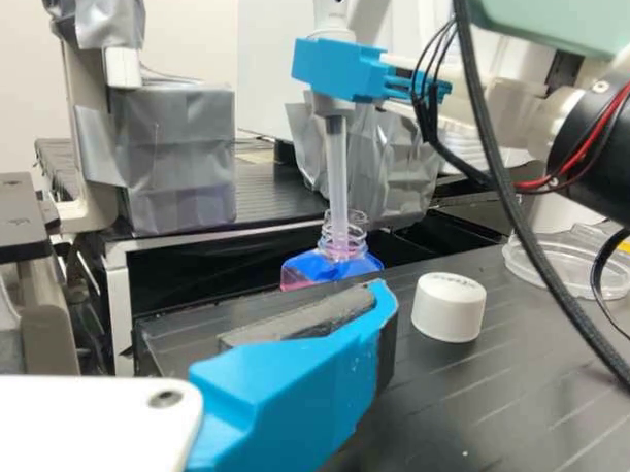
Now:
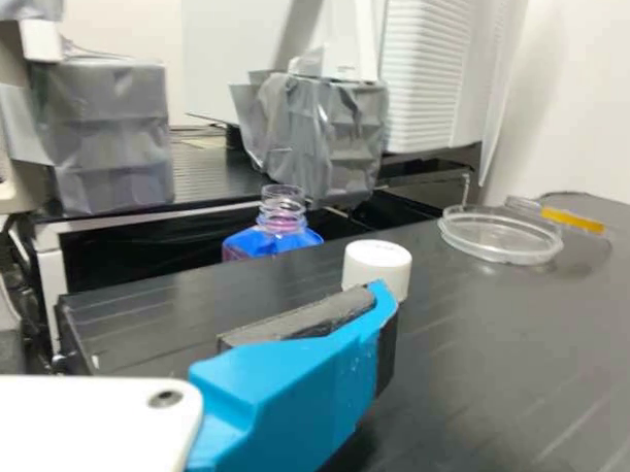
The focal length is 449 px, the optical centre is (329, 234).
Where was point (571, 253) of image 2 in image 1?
out of view
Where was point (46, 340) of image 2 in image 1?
[109, 356]
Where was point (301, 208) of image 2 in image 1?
[363, 233]
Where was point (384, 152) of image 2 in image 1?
[439, 173]
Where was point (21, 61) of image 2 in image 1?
[101, 86]
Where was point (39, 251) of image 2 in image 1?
[108, 269]
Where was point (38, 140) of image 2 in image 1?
[113, 162]
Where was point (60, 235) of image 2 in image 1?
[127, 253]
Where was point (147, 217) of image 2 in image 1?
[209, 237]
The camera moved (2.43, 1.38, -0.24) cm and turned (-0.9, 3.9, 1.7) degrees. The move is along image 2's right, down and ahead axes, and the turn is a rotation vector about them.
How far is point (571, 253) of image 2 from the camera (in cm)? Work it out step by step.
Match in image 1: out of view, so can't triangulate
Depth ≈ 37.2 cm
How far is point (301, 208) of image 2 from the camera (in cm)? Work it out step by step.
Match in image 1: (363, 233)
Lens distortion: small
With the camera's turn undone = (363, 233) rotated by (0.9, -3.9, -1.7) degrees = (332, 225)
Parallax in x = 332 - 301 = 31 px
Pixels from centre = 332 - 329 = 3 px
Depth = (focal length * move right - pixels from centre * move ahead) / parallax = (449 * 2.43 - 3 * (-0.24)) / 31 = (1091.07 - (-0.72)) / 31 = 1091.79 / 31 = 35.2 cm
